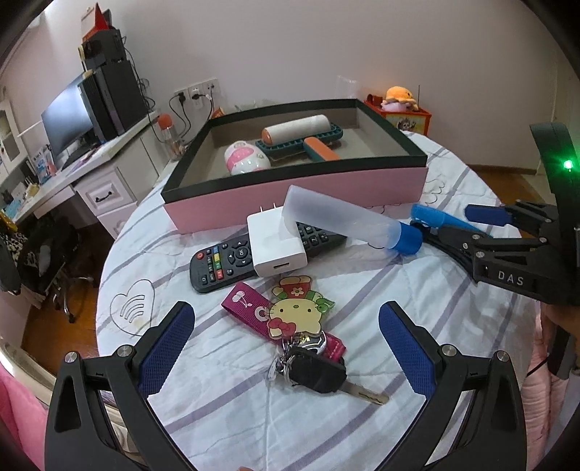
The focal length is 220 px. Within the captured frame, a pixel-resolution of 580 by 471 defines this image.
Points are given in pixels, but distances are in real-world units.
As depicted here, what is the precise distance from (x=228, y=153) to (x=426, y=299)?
0.889 ft

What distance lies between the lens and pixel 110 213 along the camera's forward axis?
2.564 feet

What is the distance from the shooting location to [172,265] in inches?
8.01

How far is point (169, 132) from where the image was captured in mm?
901

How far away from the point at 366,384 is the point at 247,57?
1219 millimetres

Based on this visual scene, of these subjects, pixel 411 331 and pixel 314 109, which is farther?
pixel 314 109

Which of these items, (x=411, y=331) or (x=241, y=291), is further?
(x=241, y=291)

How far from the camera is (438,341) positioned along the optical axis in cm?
12.1

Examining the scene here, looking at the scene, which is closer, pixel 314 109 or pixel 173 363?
pixel 173 363

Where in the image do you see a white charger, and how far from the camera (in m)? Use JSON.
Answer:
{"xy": [276, 250], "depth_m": 0.163}

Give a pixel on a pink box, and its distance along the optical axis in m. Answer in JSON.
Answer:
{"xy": [356, 186], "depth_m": 0.204}

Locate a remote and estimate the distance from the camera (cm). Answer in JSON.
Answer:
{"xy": [232, 261], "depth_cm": 18.9}

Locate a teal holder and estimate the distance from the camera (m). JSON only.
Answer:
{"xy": [326, 140], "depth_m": 0.298}

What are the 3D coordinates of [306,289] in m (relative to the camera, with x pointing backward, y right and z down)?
(-0.169, 0.017, 0.039)

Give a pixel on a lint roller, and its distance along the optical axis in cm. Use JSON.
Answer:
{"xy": [297, 132], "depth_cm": 29.5}

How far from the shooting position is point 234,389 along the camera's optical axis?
12.4cm

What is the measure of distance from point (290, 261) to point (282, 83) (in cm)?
110.3

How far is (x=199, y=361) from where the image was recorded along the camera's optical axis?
0.139 metres

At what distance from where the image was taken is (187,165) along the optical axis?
0.259 metres

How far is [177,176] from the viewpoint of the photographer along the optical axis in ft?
0.757

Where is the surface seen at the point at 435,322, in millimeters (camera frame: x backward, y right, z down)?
(-131, 114, 63)

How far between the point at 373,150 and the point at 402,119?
0.871 metres

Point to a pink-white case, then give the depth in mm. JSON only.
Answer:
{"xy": [247, 159], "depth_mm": 239}
